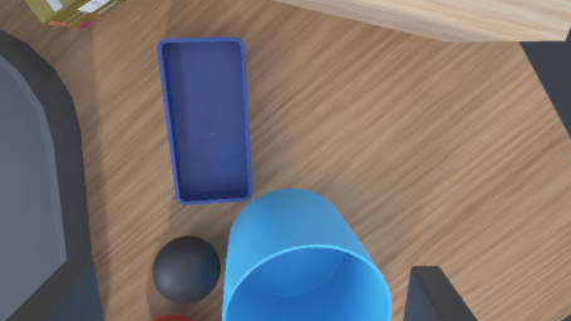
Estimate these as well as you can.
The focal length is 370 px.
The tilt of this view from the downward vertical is 18 deg.
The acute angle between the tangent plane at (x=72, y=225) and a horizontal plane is 90 deg.
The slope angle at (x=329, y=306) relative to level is 88 deg.
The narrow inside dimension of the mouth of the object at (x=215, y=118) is 40 millimetres.
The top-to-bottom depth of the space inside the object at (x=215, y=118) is 13 millimetres.
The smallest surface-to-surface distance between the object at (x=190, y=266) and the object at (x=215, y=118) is 20 millimetres.
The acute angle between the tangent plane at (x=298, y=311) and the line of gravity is 2 deg.
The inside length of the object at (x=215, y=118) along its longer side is 86 millimetres.
